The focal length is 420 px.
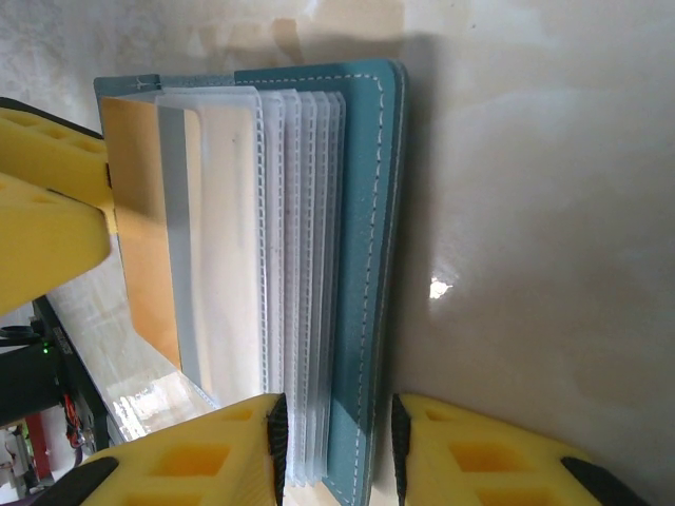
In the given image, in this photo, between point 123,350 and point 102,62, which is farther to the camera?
point 123,350

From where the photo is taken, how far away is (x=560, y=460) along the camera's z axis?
0.062 metres

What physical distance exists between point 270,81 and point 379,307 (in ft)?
0.184

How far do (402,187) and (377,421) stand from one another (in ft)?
0.187

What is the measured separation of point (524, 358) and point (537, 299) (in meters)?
0.011

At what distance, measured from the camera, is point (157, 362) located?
21.3 centimetres

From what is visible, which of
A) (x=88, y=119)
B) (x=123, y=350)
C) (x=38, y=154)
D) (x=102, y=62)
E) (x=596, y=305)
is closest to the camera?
(x=596, y=305)

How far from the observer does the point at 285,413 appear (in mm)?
88

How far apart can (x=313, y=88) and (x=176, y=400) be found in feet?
0.577

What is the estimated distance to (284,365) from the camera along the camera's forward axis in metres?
0.093

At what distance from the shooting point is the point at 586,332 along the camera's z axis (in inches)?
2.47

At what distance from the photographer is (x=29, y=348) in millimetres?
381

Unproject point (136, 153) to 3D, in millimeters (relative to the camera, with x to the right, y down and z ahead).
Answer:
(-59, -31, 122)

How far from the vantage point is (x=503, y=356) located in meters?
0.073

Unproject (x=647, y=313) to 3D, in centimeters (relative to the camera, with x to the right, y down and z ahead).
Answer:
(4.3, 0.8, 5.7)

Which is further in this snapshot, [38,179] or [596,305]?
[38,179]

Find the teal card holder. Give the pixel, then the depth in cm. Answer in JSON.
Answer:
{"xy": [359, 158], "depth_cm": 7.8}

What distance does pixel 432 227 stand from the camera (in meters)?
0.078
